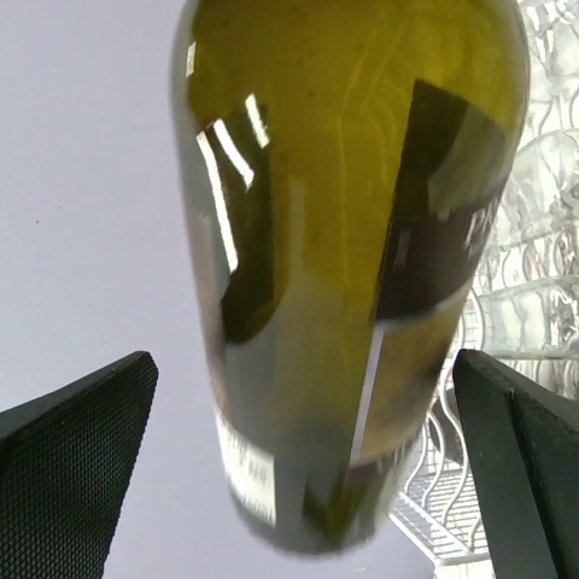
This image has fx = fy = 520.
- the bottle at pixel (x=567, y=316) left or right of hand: right
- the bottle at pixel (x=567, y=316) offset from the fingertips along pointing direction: 0.166m
